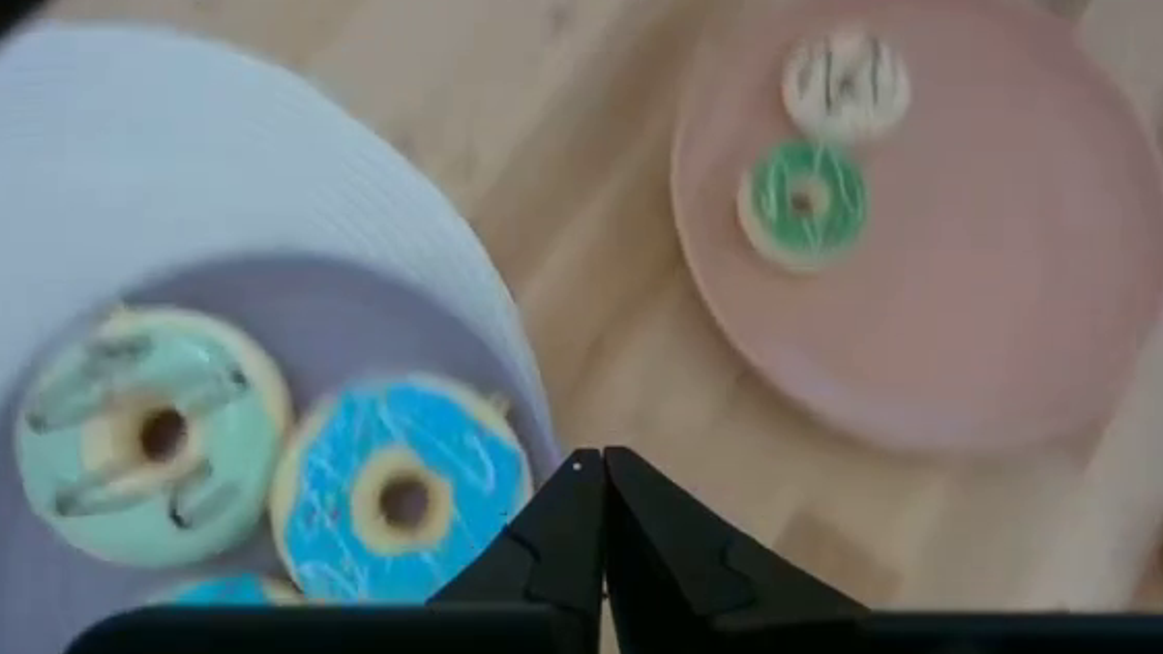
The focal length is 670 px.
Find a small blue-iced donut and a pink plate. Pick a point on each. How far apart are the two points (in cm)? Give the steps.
Small blue-iced donut: pixel (156, 410), depth ~ 21.9 cm
Pink plate: pixel (950, 344), depth ~ 26.1 cm
Gap in the image plane ~ 28.8 cm
Depth gap = 26.1 - 21.9 = 4.2 cm
Straight-line distance = sqrt(gap in the image plane**2 + depth gap**2) = sqrt(28.8**2 + 4.2**2) = 29.1 cm
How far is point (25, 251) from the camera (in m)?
0.251
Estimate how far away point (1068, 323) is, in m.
0.259
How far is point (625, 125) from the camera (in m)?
0.277
